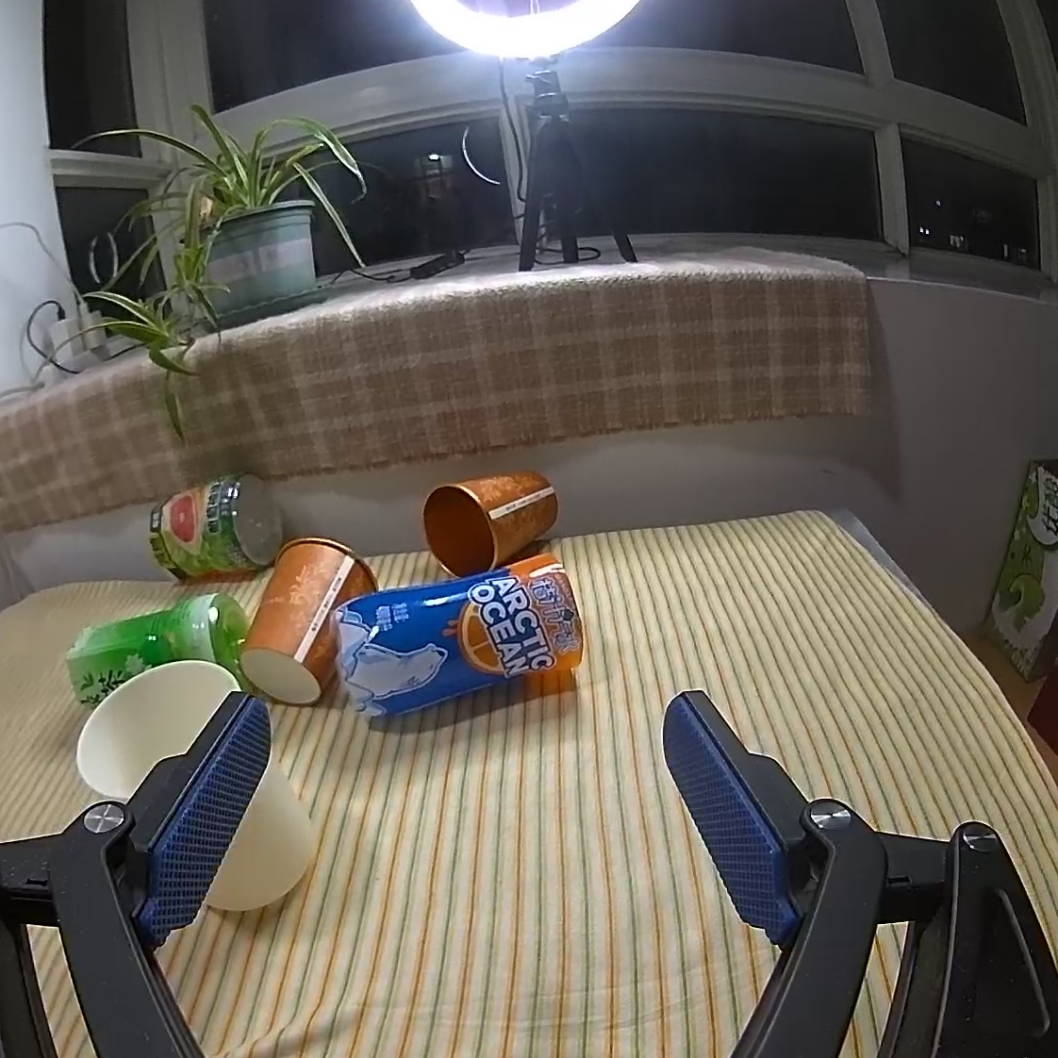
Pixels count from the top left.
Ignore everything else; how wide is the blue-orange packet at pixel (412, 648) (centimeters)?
5.5 centimeters

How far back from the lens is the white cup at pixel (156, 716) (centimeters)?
20.8 centimeters

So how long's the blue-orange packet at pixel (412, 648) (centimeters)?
11.8 centimeters

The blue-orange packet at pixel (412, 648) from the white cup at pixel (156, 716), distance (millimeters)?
122 millimeters

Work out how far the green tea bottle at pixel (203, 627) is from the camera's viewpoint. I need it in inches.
11.5 inches

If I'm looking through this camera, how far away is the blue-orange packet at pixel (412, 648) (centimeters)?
27.0 centimeters

